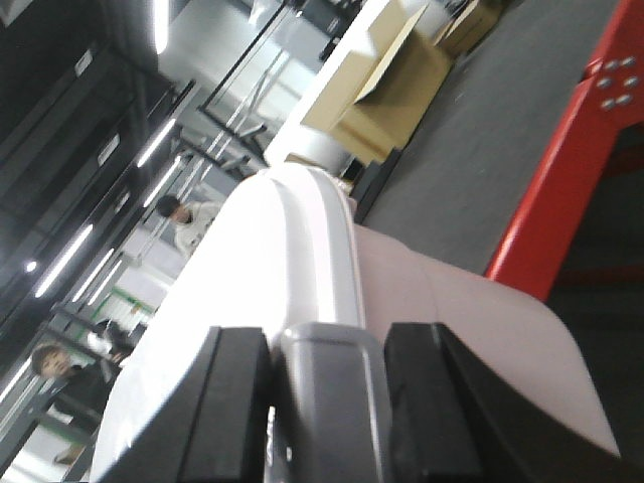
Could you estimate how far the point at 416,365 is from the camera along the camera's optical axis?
0.094 m

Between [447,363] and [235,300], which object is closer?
[447,363]

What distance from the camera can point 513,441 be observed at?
0.069 metres

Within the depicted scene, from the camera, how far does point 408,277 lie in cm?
16.8

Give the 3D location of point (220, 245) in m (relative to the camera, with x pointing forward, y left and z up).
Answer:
(0.225, 0.046, -0.009)

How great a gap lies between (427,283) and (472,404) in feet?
0.314

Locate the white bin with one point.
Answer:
(463, 333)

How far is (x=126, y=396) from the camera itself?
0.237 m

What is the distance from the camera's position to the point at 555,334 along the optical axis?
0.213m

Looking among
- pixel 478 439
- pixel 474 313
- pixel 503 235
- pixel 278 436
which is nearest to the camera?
pixel 478 439

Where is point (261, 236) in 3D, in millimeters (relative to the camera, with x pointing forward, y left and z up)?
(173, 21, -4)

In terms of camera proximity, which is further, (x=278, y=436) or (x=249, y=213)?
(x=249, y=213)

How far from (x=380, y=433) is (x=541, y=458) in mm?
36

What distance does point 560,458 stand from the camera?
67 mm

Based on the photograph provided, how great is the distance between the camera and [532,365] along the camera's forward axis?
0.627ft

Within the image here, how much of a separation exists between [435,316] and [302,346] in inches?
2.96

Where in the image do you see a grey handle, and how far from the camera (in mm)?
(327, 393), 99 mm

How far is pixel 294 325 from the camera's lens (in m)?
0.119

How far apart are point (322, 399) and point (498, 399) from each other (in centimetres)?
3.4
